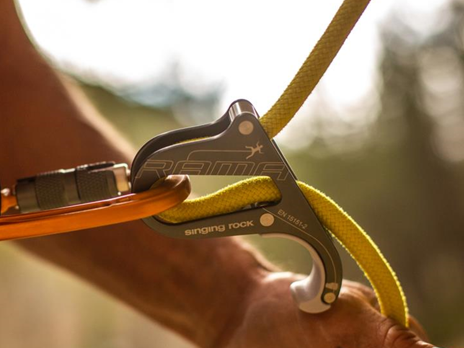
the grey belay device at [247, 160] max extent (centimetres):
10.6
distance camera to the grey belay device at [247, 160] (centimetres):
42.7
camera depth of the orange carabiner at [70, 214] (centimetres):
41.1
